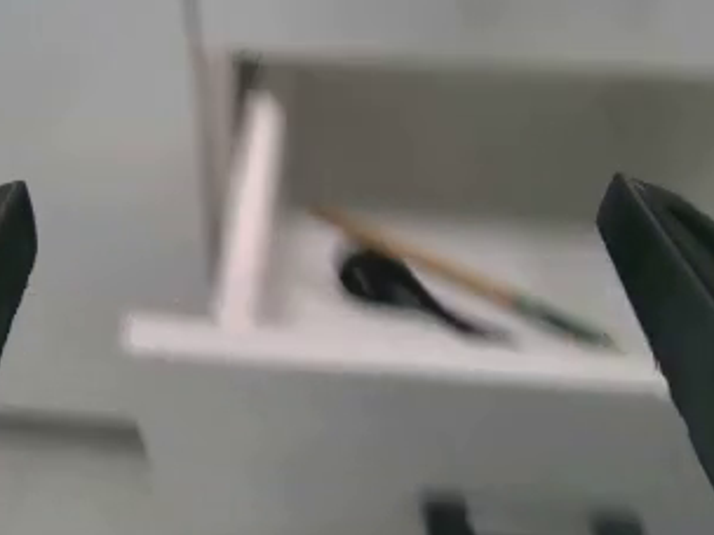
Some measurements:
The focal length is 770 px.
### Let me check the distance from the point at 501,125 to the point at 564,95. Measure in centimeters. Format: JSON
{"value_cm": 5.1}

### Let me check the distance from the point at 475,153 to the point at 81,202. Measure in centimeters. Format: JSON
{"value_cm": 31.9}

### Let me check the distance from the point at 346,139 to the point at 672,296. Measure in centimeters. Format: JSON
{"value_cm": 50.2}

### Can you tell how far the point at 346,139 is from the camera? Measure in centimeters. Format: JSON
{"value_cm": 60.1}

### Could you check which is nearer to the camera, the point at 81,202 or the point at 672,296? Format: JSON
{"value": "point at 672,296"}

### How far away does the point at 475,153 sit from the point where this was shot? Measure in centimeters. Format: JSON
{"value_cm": 61.9}

